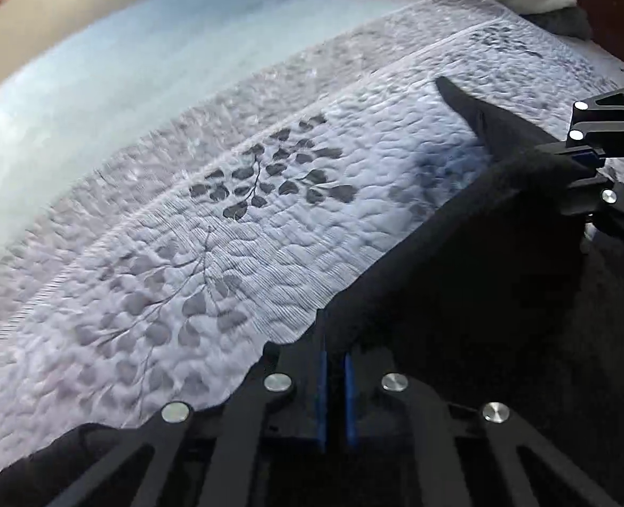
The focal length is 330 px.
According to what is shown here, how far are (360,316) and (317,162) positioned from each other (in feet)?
0.880

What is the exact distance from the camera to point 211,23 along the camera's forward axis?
1.972 ft

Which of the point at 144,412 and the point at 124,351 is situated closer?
the point at 144,412

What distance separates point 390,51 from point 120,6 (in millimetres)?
1363

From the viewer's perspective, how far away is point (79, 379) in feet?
0.732

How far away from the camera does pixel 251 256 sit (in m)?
0.285

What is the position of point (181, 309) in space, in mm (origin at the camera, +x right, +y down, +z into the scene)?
(-111, 47, 260)

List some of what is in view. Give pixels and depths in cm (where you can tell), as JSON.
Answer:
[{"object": "black pants", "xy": [465, 306]}, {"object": "pale blue sheet", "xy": [81, 72], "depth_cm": 55.7}]

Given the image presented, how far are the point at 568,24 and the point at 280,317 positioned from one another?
3.586 ft

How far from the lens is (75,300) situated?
0.876ft

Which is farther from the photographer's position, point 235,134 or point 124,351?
point 235,134

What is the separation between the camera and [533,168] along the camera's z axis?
11.3cm

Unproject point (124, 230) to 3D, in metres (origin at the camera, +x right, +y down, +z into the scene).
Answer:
(-0.203, -0.023, 0.312)

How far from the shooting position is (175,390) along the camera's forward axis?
0.729 ft

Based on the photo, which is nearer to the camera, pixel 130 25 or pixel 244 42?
pixel 244 42

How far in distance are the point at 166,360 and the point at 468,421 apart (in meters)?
0.234

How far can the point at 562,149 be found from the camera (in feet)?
0.369

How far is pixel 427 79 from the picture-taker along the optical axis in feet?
1.385
